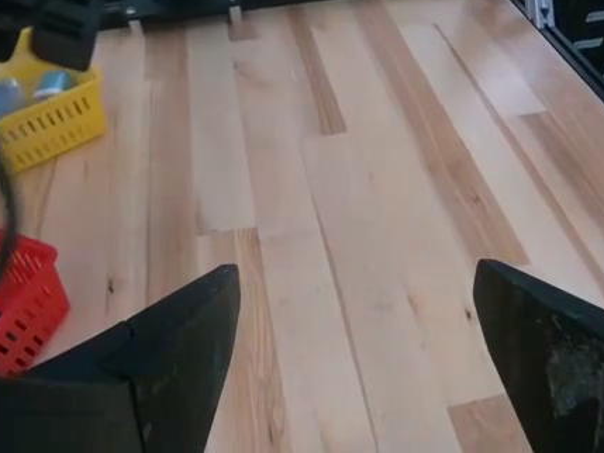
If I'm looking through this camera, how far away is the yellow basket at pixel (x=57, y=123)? The depth is 0.354 metres.
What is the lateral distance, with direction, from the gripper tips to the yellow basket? 0.217 metres to the left.
